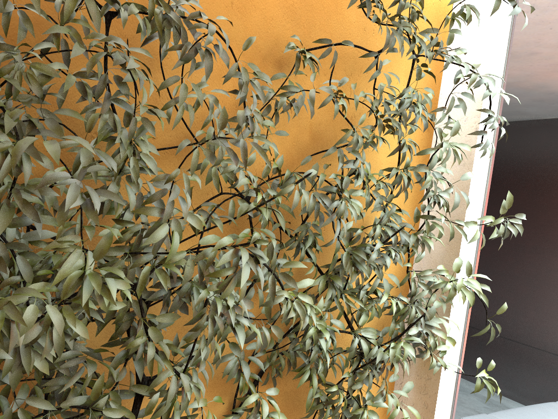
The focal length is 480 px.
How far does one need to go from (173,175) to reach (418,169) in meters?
1.04

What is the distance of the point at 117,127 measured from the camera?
131 centimetres

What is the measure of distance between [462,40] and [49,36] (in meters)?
1.84

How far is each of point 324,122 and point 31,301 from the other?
128 cm

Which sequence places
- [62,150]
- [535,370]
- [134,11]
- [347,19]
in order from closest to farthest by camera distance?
[134,11], [62,150], [347,19], [535,370]

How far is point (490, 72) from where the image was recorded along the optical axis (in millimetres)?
2186

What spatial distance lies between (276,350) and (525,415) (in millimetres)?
1777

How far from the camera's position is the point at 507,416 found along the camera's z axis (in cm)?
268

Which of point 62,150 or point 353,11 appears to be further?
point 353,11

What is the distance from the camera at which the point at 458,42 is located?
2.33 m

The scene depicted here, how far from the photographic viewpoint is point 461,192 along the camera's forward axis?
2000 mm

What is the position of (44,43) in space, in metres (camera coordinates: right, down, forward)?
(-0.60, -0.43, 1.25)

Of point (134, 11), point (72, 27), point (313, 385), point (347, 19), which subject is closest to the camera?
point (72, 27)

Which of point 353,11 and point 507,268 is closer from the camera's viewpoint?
point 353,11

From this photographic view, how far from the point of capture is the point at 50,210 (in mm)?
1467

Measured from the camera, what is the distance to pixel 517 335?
202 inches

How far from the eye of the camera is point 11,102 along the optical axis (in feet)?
3.83

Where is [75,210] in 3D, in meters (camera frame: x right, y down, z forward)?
(-0.55, 0.00, 1.31)

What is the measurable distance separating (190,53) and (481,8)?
158 centimetres

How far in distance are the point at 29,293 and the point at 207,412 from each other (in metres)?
1.08

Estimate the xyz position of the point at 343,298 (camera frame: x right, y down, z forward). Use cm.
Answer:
(25, 34, 187)

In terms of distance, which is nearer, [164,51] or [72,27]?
[72,27]

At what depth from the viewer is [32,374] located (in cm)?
148
